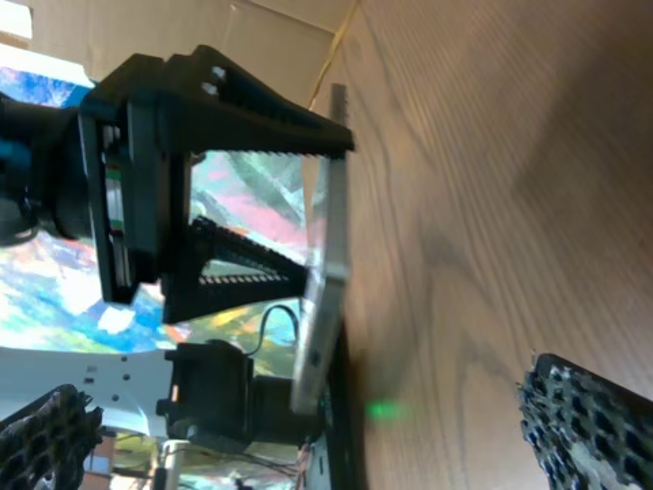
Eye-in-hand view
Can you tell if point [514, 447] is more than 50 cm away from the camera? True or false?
false
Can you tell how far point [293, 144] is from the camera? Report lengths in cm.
16.5 cm
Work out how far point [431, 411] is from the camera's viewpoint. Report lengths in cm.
32.1 cm
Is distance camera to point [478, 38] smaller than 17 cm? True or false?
false
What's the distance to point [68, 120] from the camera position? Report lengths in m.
0.174 m
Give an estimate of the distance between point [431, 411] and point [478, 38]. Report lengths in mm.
294 mm
